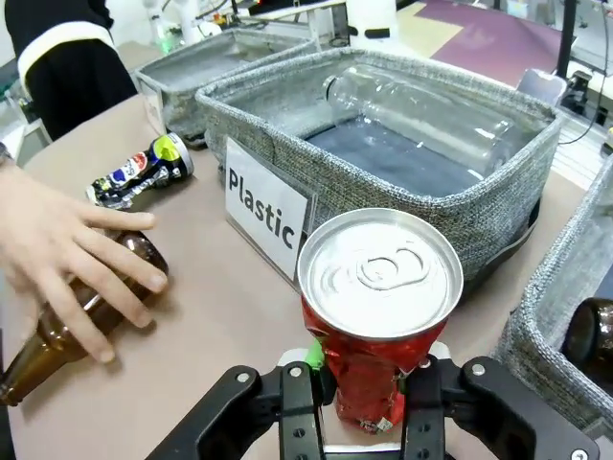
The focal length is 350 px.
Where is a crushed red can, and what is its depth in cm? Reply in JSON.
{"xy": [381, 278], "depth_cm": 10.1}
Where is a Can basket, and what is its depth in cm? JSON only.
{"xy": [231, 53], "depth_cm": 63.0}
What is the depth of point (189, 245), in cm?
30.7
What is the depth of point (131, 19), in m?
2.02
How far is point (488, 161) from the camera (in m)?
0.30
